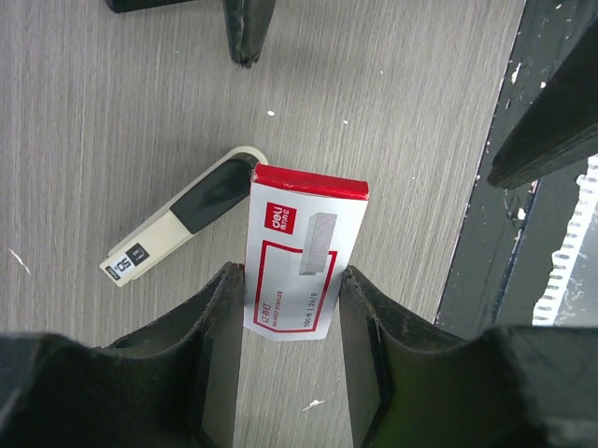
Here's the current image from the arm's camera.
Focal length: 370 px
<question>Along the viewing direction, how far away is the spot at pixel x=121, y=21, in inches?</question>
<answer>10.6 in</answer>
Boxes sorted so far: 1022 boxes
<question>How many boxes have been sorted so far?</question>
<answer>1022 boxes</answer>
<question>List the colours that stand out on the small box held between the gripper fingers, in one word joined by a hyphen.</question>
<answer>Red-white</answer>
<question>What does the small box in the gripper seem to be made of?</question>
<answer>Thin cardboard</answer>
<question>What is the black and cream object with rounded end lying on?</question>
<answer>It is lying on the grey wood-grain surface.</answer>
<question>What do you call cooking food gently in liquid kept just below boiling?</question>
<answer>Simmering</answer>
